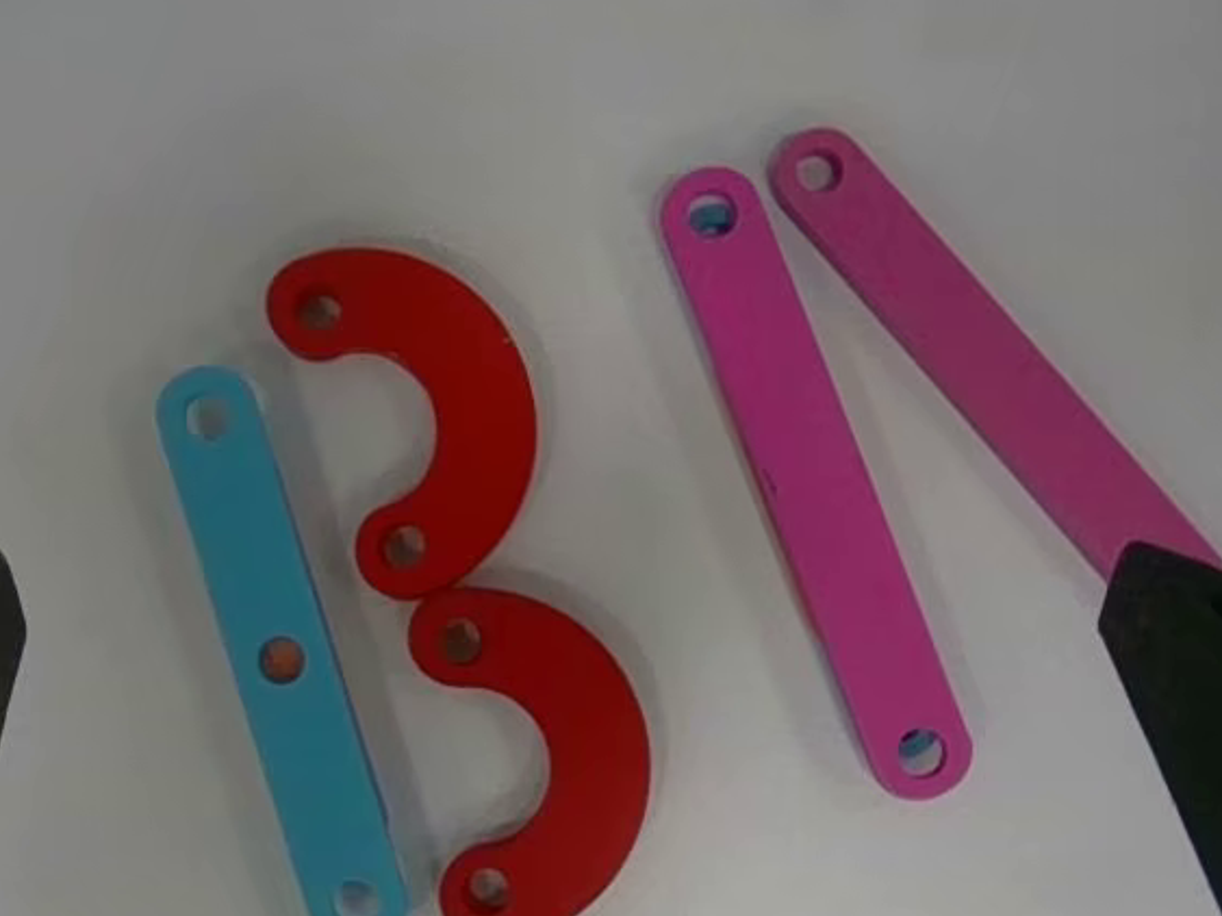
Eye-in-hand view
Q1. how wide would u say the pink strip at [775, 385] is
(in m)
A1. Approx. 0.021 m

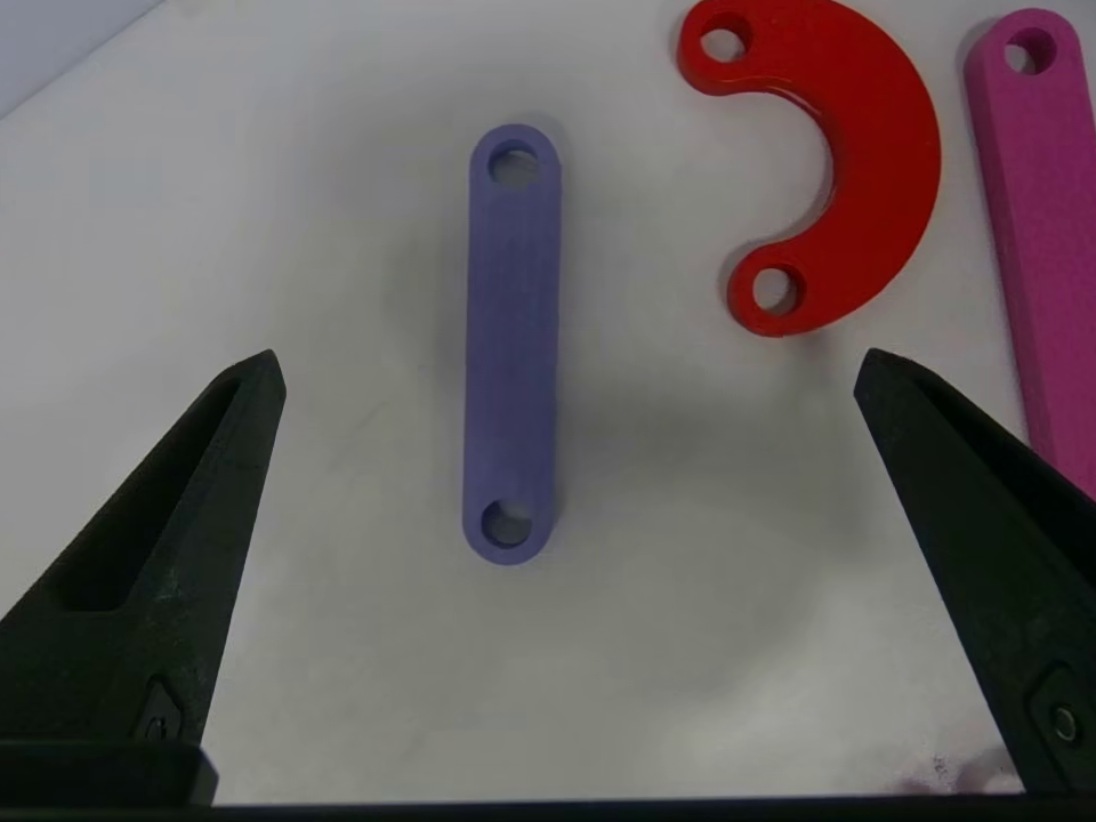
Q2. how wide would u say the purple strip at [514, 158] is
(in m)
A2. Approx. 0.018 m

